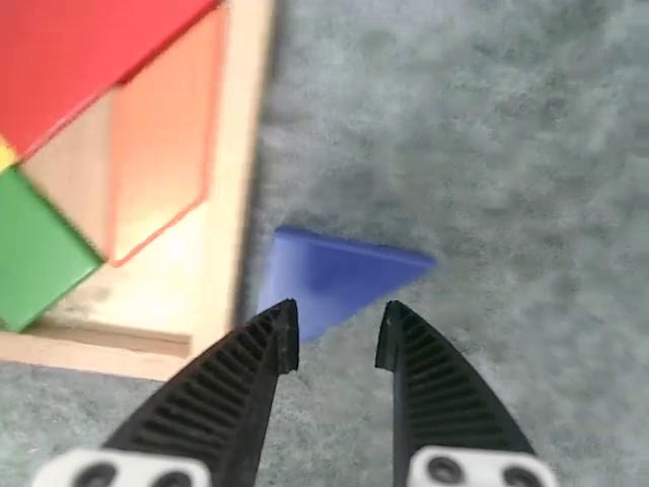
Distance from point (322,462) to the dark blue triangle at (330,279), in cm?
7.2 centimetres

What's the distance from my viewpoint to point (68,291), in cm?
13.2 centimetres

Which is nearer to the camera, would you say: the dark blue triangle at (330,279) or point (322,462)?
the dark blue triangle at (330,279)

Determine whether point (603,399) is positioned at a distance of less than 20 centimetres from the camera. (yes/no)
yes

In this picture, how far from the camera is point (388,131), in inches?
5.1 inches

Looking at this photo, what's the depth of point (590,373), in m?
0.153 metres

